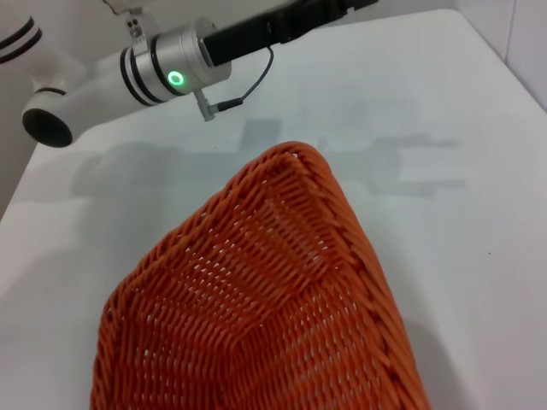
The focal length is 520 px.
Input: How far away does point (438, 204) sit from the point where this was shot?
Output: 0.470 m
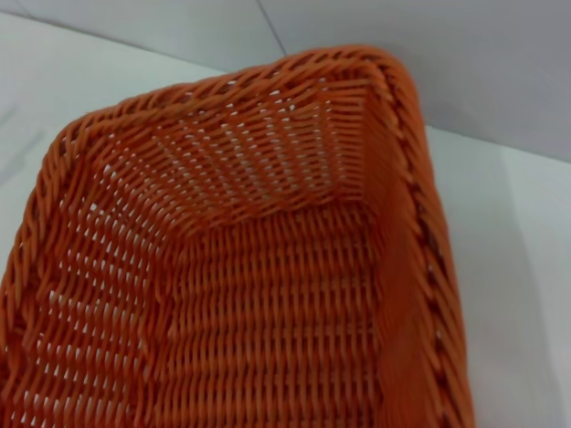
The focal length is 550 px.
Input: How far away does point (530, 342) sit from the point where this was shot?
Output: 0.249 m
